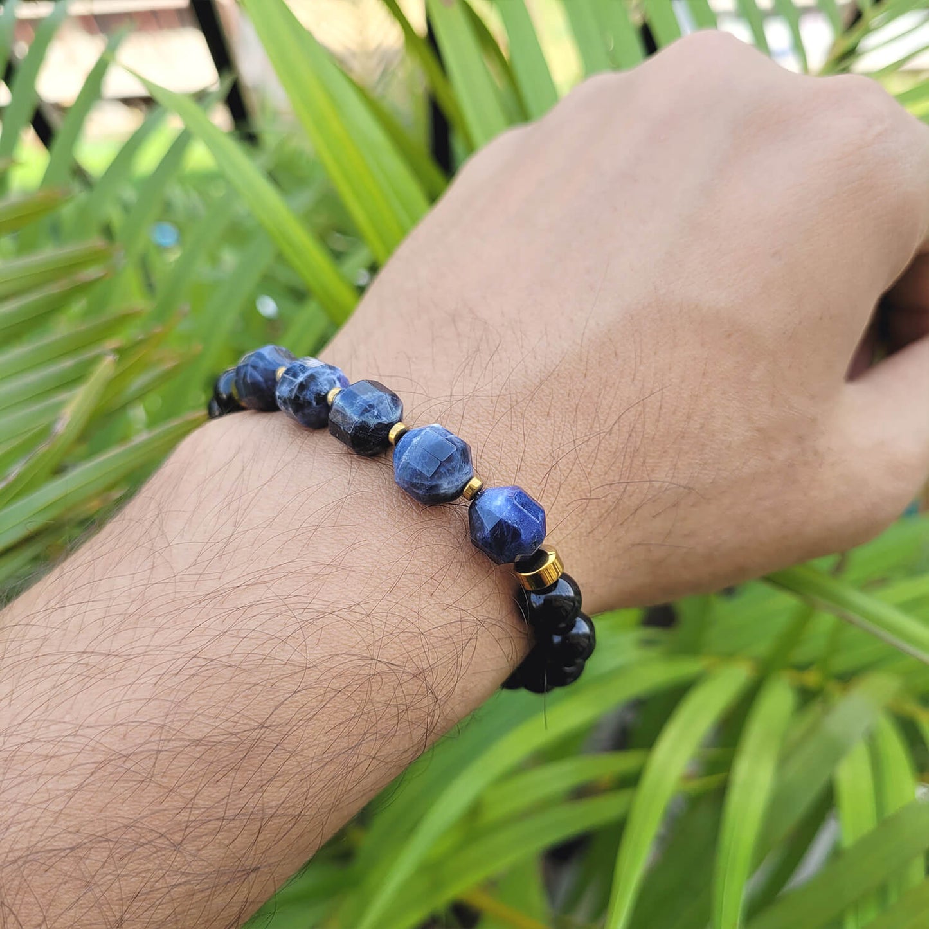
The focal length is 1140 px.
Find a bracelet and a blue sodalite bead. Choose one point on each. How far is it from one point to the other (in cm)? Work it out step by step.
Bracelet: pixel (430, 482), depth ≈ 14.7 cm
Blue sodalite bead: pixel (432, 463), depth ≈ 14.7 cm
Difference in the image plane ≈ 0.2 cm
Depth difference = 14.7 - 14.7 = 0.0 cm
Straight-line distance = √(difference in the image plane² + depth difference²) = √(0.2² + 0.0²) = 0.2 cm
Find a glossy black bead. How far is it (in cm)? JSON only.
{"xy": [552, 605], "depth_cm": 14.9}
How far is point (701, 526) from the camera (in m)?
0.165
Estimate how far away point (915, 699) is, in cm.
20.1
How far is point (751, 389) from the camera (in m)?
0.163
